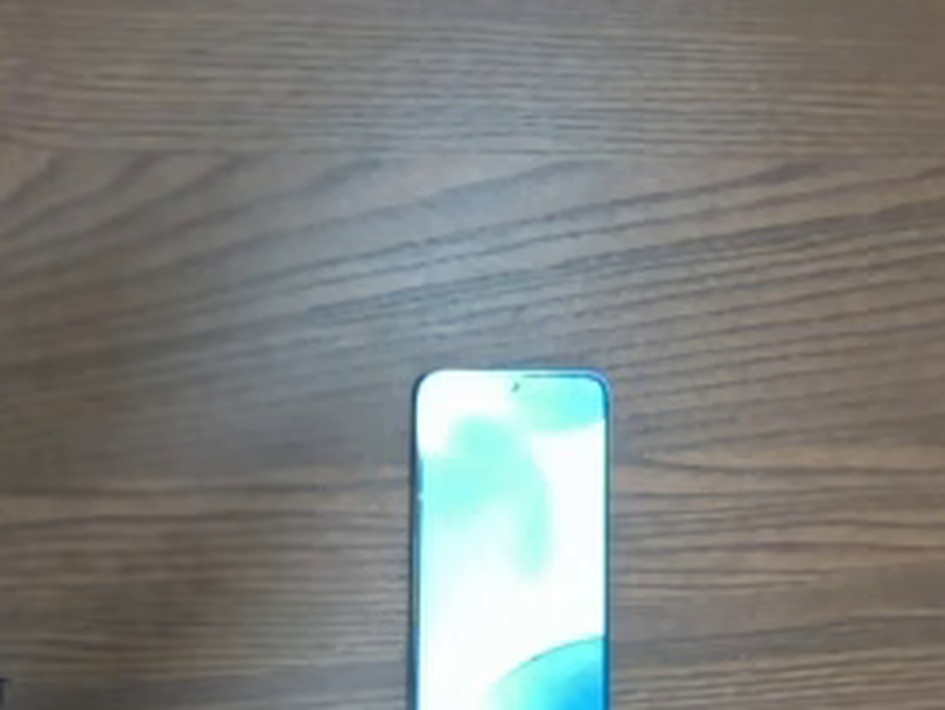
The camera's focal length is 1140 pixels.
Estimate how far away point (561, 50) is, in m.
0.47
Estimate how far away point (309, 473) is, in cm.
42.6
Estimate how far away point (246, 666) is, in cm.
41.4
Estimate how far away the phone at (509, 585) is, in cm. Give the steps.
Physical size ≈ 7.4 cm
Opposite edges: (414, 585), (607, 585)
Size in pixels = 607 − 414 = 193 px
Distance from the camera = focal length × physical size ÷ size in pixels = 1140 × 7.4 ÷ 193 = 43.7 cm
